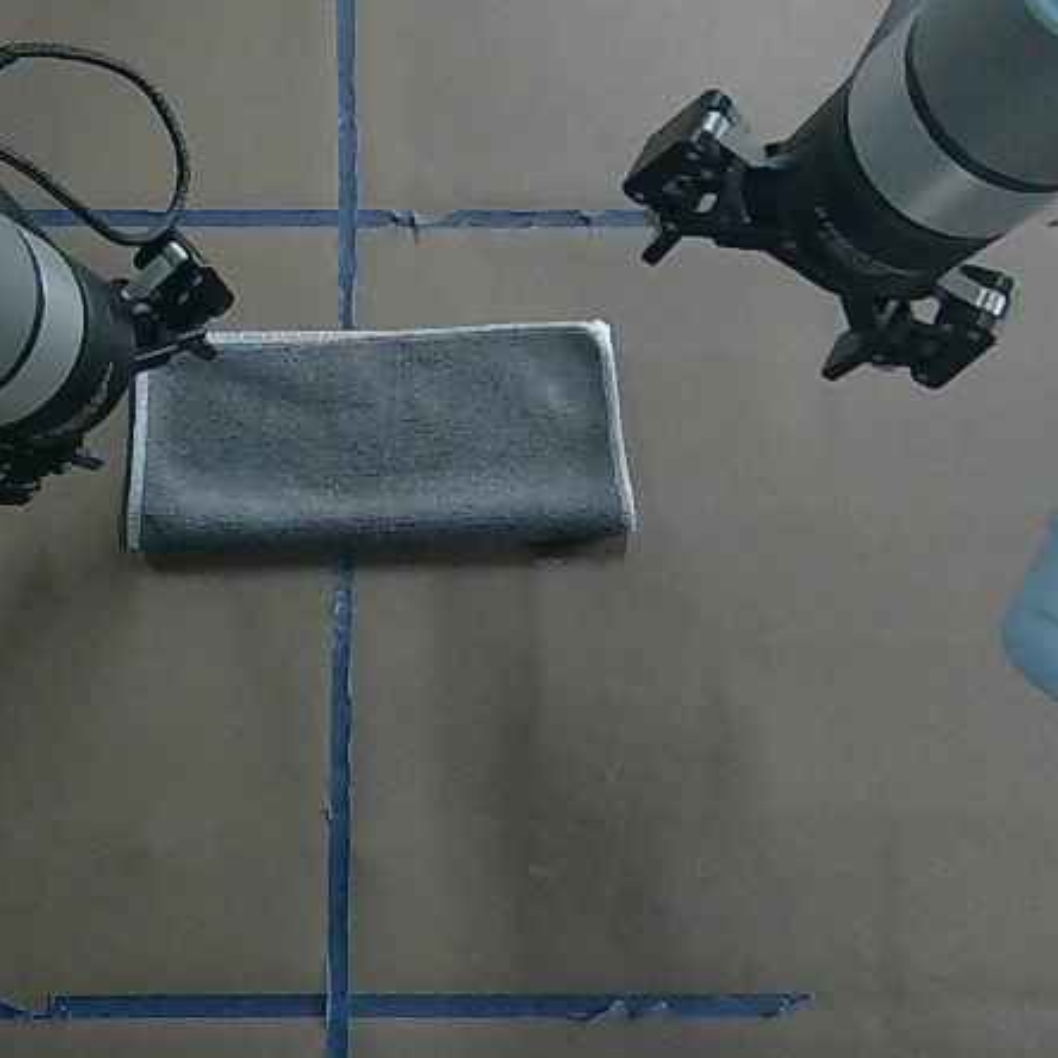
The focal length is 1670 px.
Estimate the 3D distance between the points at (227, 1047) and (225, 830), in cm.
9.5
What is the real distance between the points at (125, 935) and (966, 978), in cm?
38.6
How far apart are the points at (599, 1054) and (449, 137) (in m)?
0.477
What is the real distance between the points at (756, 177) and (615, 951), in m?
0.365
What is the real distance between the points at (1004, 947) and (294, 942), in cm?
32.7
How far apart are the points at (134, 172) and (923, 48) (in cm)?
49.9
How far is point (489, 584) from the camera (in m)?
0.825
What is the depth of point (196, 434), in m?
0.846
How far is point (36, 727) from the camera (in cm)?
79.8
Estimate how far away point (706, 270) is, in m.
0.892
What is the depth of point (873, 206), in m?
0.563
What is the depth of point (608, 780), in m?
0.793
